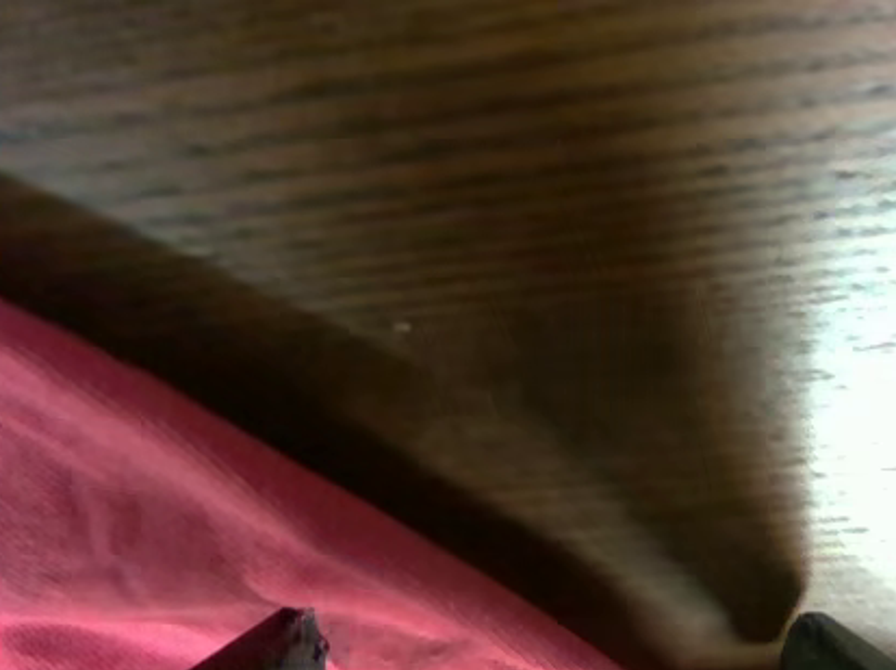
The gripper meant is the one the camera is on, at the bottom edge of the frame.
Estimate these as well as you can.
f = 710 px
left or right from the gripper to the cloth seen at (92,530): left
